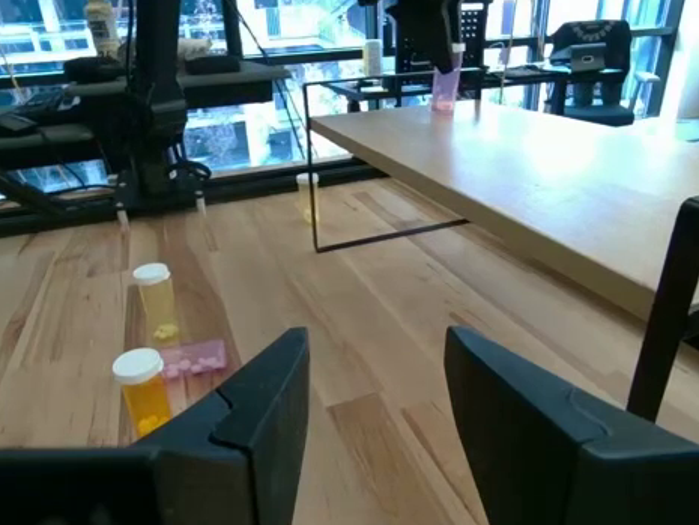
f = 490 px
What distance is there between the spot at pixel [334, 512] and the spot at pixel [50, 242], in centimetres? 53 centimetres.
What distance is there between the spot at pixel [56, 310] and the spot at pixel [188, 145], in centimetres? 39 centimetres.
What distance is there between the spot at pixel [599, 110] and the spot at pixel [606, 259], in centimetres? 361 centimetres.
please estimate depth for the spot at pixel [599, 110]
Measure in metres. 3.27 metres.
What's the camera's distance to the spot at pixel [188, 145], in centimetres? 77 centimetres.
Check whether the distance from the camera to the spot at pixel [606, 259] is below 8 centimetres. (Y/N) N.
